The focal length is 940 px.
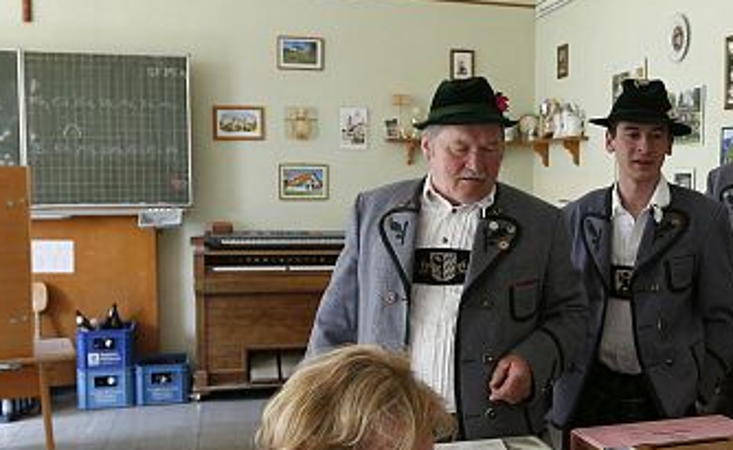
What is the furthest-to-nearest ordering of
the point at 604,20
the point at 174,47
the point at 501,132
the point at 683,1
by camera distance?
the point at 174,47 > the point at 604,20 > the point at 683,1 > the point at 501,132

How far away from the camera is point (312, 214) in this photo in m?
7.02

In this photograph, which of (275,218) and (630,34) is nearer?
(630,34)

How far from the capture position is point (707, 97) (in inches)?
175

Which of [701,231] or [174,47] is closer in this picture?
[701,231]

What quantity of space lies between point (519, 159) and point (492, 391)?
5.08 meters

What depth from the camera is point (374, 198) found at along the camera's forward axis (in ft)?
8.53

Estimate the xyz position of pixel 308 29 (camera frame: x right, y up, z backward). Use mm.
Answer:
(-365, 1363, -6949)

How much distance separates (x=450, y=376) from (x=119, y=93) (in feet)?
15.7

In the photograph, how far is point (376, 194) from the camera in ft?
8.54

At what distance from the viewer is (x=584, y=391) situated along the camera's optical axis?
276cm

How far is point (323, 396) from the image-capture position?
124cm

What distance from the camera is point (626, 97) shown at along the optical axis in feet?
9.35

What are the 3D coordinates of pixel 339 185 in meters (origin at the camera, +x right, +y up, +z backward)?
(-0.17, 0.28, -7.02)

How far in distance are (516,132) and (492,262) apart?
487 centimetres

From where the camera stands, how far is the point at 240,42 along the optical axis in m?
6.89

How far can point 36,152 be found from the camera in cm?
661

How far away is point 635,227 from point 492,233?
0.60 metres

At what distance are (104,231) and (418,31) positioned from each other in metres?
2.56

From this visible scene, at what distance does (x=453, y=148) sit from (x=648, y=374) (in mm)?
891

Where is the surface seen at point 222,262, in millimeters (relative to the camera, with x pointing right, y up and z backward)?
(-909, -258, -6576)

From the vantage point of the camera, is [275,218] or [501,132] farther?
[275,218]

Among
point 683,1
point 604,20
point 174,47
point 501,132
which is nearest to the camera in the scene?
point 501,132
